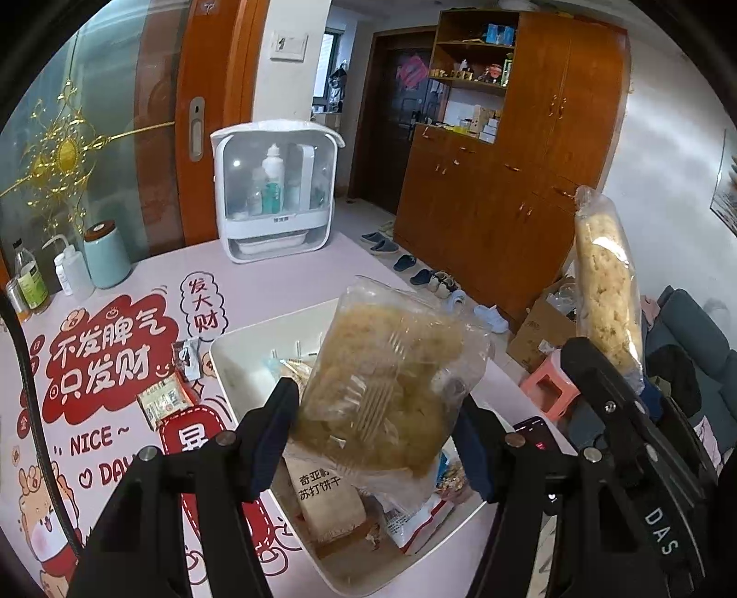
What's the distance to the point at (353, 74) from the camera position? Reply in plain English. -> In camera coordinates, the point at (353, 74) has a depth of 2.344 meters.
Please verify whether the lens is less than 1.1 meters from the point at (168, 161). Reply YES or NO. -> YES
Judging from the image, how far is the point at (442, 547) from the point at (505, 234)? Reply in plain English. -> The 3D distance between the point at (442, 547) and the point at (505, 234) comes to 1.738 meters.
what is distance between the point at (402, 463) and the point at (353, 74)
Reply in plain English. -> The point at (353, 74) lies at a distance from the point at (402, 463) of about 3.534 meters.
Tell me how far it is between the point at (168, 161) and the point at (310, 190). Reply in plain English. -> A string stretched from the point at (168, 161) to the point at (310, 190) would measure 0.379 meters.
